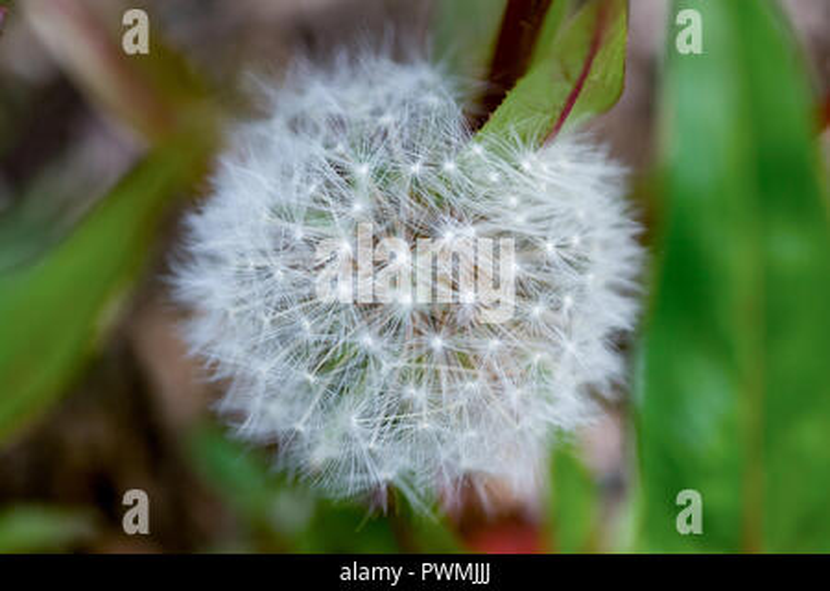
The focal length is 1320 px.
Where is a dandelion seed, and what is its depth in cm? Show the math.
Position in the image: (393, 346)
Edge pixels: (205, 205), (618, 372)
Apparent span = sqrt((618 - 205)^2 + (372 - 205)^2) = 445 px
Physical span: about 4.1 cm
Distance = focal length * physical span / apparent span = 1320 * 4.1 / 445 = 12.2 cm
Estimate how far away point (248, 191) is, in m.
0.125
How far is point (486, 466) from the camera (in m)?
0.123
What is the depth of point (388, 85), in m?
0.127
